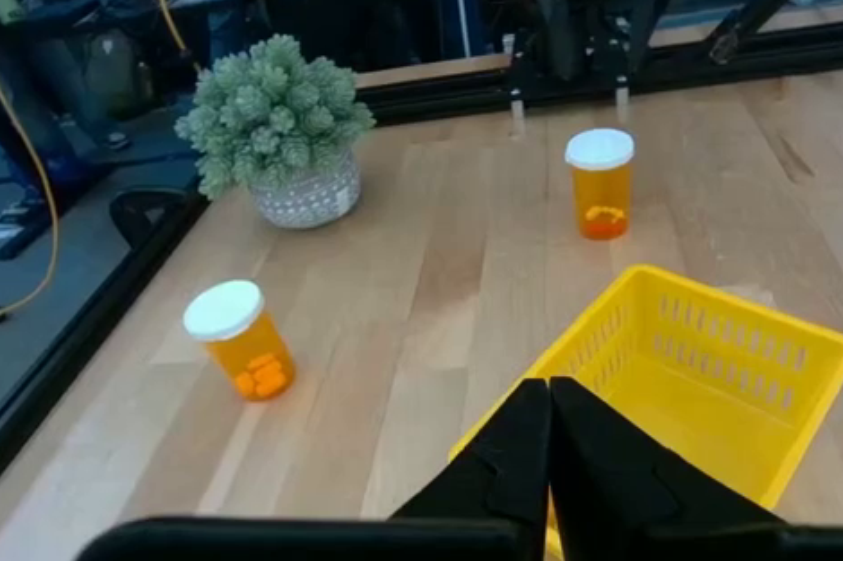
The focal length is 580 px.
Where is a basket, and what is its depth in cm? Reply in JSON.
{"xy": [693, 380], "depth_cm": 31.1}
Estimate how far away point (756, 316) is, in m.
0.27
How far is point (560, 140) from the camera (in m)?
0.54
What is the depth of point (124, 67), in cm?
293.0
